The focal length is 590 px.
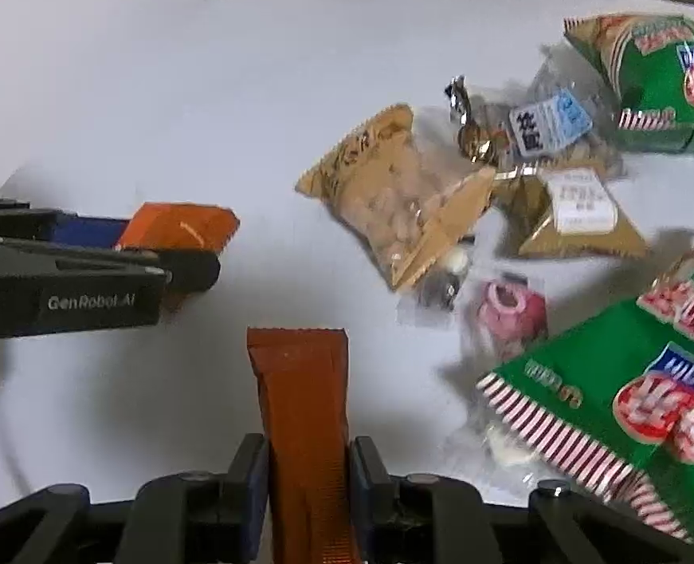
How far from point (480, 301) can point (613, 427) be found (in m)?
0.09

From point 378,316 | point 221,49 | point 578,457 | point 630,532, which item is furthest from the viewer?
point 221,49

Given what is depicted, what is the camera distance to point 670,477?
0.484 feet

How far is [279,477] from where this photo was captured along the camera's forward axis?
117 millimetres

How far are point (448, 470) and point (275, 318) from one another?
9.9 centimetres

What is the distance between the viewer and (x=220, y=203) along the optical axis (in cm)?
30.8

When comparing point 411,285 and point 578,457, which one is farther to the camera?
point 411,285

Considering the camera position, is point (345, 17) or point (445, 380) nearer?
point (445, 380)

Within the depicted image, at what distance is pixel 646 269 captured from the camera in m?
0.24

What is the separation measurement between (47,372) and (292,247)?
13.0cm

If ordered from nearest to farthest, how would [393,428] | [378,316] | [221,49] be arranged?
[393,428] < [378,316] < [221,49]

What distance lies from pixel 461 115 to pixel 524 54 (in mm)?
133

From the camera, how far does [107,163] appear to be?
0.36 m

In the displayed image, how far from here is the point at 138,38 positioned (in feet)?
1.64

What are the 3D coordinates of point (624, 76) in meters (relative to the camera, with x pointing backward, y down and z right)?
(-0.265, -0.104, 0.140)

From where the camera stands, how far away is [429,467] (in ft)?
0.65

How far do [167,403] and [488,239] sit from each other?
154mm

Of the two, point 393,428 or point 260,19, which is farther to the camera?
point 260,19

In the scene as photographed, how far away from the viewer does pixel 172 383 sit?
23.7cm

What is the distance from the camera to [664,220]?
0.836 feet

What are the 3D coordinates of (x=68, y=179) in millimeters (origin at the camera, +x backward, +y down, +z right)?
(-359, -70, -182)

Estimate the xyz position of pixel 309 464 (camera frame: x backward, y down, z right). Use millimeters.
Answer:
(-119, 37, -7)
